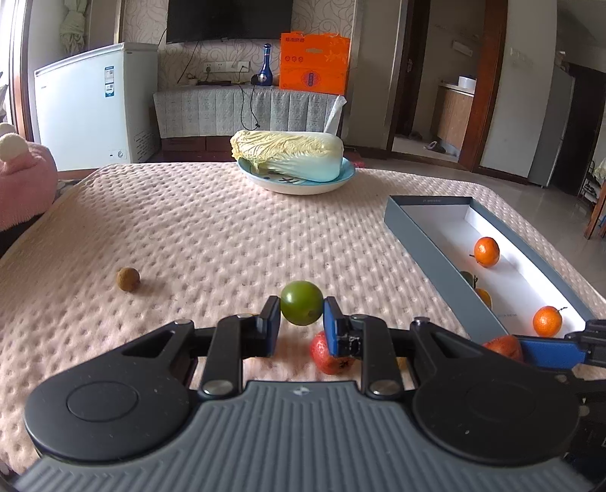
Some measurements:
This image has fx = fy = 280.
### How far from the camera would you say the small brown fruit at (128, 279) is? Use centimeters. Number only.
23.7

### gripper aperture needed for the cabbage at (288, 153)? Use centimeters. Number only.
7.5

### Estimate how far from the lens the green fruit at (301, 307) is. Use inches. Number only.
5.9

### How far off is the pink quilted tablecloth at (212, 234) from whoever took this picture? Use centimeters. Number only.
34.0

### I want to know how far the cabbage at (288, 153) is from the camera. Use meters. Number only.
0.447

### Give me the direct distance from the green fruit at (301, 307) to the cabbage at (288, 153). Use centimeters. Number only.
34.6

